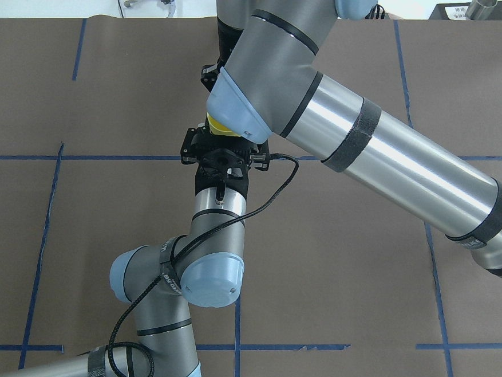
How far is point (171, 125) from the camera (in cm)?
93.0
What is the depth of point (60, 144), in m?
0.903
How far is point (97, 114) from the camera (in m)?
0.934
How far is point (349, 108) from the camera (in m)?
0.386
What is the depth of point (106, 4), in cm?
119.3
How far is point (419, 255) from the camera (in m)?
0.823
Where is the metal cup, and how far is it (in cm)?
(478, 10), 107.7 cm
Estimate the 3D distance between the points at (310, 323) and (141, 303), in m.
0.369
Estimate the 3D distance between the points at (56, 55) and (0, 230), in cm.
45.3
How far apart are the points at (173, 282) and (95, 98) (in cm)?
61.5
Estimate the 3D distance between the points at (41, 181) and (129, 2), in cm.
65.2
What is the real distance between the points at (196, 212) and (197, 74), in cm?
54.1
